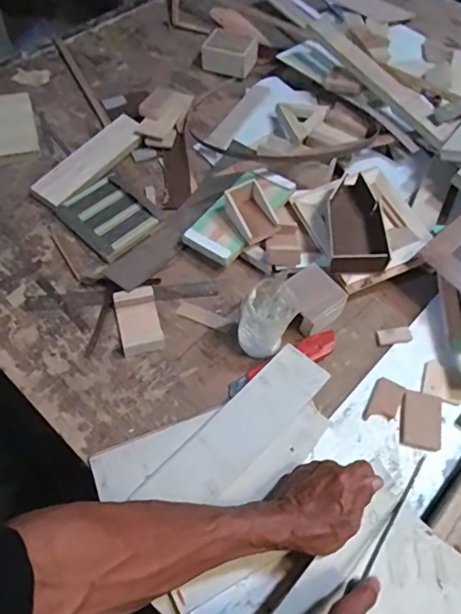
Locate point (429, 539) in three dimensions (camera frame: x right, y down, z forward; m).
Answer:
(0.193, 0.226, 0.476)

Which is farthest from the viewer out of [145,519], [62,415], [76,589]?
[62,415]

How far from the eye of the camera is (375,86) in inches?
31.25

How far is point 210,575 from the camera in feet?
1.548

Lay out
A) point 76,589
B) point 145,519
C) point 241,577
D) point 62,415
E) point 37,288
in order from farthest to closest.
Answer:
point 37,288
point 62,415
point 241,577
point 145,519
point 76,589

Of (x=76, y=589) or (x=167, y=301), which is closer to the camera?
(x=76, y=589)

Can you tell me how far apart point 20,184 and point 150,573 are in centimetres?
59.0

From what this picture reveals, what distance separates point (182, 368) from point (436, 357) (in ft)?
1.052

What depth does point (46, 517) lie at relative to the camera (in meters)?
0.316

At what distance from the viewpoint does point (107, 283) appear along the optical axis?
2.157ft

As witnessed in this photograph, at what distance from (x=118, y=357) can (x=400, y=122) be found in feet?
1.901

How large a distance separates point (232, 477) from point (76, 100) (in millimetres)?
681

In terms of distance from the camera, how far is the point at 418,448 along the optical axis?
1.840ft

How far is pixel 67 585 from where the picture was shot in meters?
0.307

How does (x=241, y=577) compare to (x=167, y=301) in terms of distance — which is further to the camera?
(x=167, y=301)

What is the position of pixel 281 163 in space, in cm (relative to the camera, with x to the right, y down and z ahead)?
(7.5, -21.0, 71.7)

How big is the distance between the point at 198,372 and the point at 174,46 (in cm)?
66.7

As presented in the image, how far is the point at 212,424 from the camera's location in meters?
0.555

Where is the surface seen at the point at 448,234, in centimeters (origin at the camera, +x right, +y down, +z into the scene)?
(28.5, -9.4, 63.9)

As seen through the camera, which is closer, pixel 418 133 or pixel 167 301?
pixel 167 301

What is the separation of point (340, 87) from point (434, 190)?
23.7 centimetres

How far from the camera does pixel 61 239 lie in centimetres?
68.9

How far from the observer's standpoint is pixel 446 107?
2.533ft
